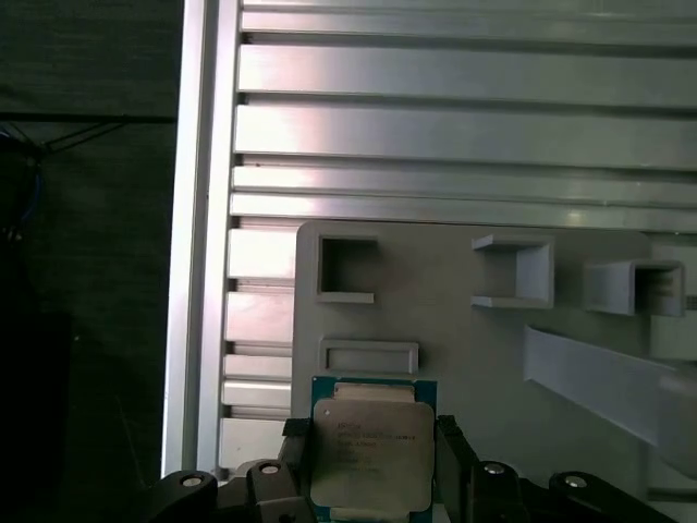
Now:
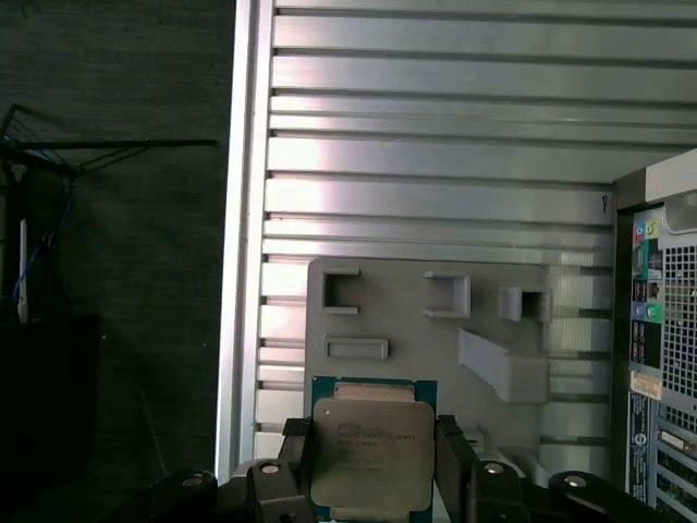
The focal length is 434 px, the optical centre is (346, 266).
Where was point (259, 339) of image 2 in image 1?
[225, 342]
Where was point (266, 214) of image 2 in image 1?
[235, 156]
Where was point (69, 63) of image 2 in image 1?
[38, 33]
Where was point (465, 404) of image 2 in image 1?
[534, 441]
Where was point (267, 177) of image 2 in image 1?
[237, 102]
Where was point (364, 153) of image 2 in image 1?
[377, 65]
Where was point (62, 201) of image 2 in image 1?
[28, 185]
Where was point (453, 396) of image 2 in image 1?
[516, 427]
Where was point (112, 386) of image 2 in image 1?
[86, 393]
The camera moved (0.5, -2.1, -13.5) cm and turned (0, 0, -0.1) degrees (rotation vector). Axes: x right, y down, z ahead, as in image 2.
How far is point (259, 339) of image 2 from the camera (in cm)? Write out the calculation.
Same point in image 1: (225, 342)
Lens distortion: small
With the camera's turn undone = (225, 342) rotated by (0, 0, 0.1) degrees = (225, 342)
Disparity in x = 225 - 259 = -34 px
Pixels from centre = 225 - 346 = -121 px
Depth = (focal length * move right - pixels from centre * move ahead) / disparity = (434 * 0.5 - (-121) * (-13.5)) / (-34) = (217 - 1633.5) / (-34) = -1416.5 / (-34) = 41.7 cm
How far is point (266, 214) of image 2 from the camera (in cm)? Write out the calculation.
Same point in image 1: (235, 156)
Lens distortion: small
With the camera's turn undone = (235, 156) rotated by (0, 0, 0.1) degrees = (235, 156)
Disparity in y = 156 - 214 = -58 px
Pixels from centre = 156 - 266 = -110 px
Depth = (focal length * move down - pixels from centre * move ahead) / disparity = (434 * (-2.1) - (-110) * (-13.5)) / (-58) = (-911.4 - 1485) / (-58) = -2396.4 / (-58) = 41.3 cm
